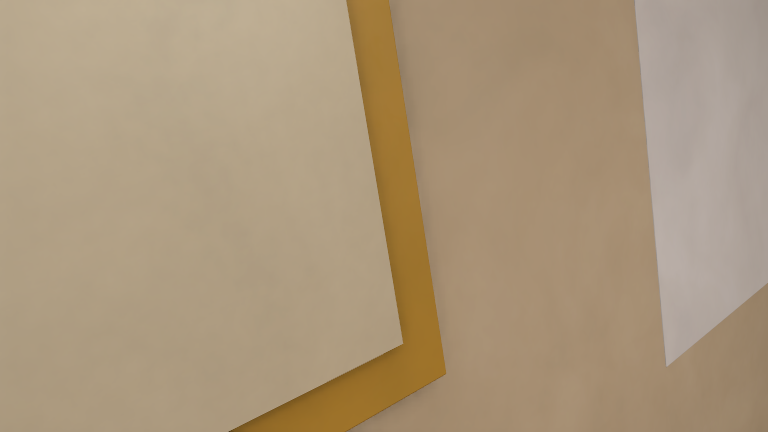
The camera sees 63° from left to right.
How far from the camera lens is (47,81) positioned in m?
0.47

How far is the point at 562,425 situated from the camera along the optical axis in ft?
3.27

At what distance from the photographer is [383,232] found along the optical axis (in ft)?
2.26

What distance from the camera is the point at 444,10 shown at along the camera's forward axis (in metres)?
0.79

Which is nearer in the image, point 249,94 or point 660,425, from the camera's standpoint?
point 249,94

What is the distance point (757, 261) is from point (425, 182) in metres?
1.12

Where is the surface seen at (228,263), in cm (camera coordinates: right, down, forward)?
(-14.1, 4.3, 57.1)

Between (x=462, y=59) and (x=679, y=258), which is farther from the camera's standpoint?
(x=679, y=258)

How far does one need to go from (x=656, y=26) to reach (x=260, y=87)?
86.0cm

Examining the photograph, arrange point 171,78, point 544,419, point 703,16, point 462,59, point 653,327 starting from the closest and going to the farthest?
point 171,78, point 462,59, point 544,419, point 653,327, point 703,16

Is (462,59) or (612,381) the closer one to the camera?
(462,59)

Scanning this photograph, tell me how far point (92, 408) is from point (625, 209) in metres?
0.90

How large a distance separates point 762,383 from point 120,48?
165.2 cm

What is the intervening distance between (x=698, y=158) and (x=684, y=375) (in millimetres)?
441

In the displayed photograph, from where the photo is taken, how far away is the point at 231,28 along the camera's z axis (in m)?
0.56

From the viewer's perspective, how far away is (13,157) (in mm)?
458

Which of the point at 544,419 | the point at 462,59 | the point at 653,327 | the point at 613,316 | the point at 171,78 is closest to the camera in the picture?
the point at 171,78

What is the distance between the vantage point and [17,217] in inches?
18.13

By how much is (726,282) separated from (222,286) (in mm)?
1223

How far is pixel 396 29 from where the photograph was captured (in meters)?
0.74

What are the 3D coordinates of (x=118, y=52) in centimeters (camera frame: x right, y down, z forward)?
(-21.3, -13.1, 50.2)

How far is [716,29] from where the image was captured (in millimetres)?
1310

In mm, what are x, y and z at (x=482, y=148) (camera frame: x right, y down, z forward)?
(134, -91, 850)
